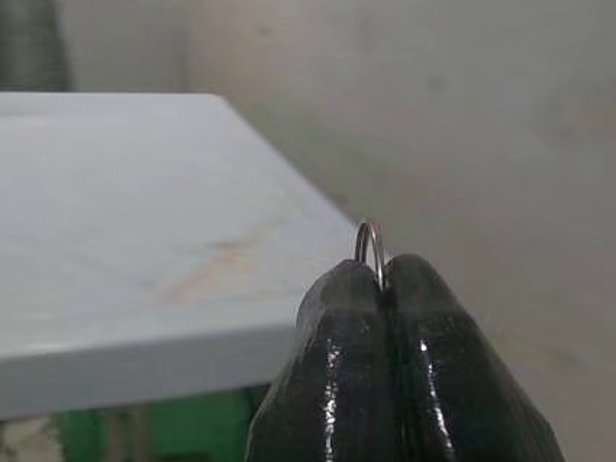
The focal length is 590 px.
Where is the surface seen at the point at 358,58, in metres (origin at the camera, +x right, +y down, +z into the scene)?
(0.068, -0.231, 0.789)

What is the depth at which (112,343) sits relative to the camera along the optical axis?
329mm

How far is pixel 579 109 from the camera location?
0.400 metres

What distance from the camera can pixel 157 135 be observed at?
0.813 m

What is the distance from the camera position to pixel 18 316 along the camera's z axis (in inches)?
13.26

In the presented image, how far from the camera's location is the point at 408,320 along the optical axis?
7.2 centimetres

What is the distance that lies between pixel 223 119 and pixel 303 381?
2.727ft

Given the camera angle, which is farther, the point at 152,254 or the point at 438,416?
the point at 152,254

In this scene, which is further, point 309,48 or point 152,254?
point 309,48

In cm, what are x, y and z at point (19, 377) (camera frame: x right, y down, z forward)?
(-15.8, 8.1, 32.2)

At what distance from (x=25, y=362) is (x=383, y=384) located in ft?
1.009

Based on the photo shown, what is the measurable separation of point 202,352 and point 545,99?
1.004ft

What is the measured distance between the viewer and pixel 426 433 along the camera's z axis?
0.060 metres

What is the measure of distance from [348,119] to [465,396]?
77.4cm

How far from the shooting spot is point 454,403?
0.200 feet

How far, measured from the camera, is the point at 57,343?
1.057ft

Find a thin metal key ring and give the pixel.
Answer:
(367, 244)

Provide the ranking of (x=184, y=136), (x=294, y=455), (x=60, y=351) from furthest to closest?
(x=184, y=136) > (x=60, y=351) > (x=294, y=455)
